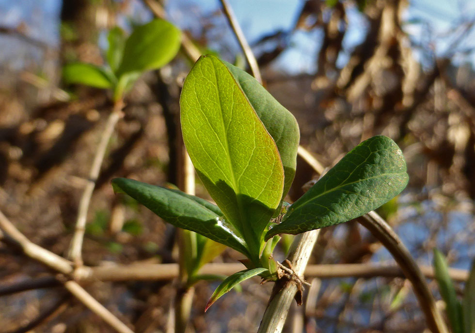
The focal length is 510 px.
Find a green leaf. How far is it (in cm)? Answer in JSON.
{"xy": [230, 150], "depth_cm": 9.0}
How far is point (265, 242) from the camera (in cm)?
9.6
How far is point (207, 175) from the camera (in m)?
0.09
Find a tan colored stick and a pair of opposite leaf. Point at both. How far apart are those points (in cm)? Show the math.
Tan colored stick: pixel (92, 185), depth ~ 18.3 cm
Pair of opposite leaf: pixel (260, 169), depth ~ 9.0 cm
Difference in the image plane ~ 5.6 cm
Depth difference = 18.3 - 9.0 = 9.3 cm
Total distance = sqrt(difference in the image plane**2 + depth difference**2) = sqrt(5.6**2 + 9.3**2) = 10.9 cm
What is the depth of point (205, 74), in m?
0.09
